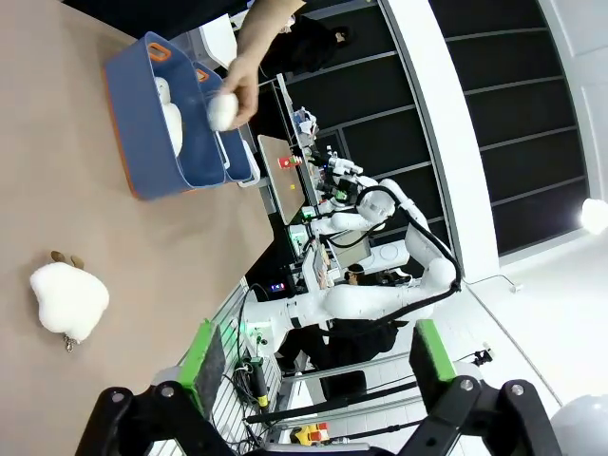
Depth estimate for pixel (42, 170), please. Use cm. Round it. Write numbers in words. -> thirty-one centimetres
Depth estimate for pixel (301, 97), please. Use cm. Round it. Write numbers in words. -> four hundred nine centimetres
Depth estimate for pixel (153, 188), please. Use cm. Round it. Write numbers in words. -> forty-nine centimetres
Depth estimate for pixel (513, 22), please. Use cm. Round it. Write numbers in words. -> three hundred thirty-four centimetres
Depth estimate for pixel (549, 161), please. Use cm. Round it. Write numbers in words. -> three hundred eighty-three centimetres
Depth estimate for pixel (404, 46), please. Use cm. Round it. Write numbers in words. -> three hundred sixty-eight centimetres
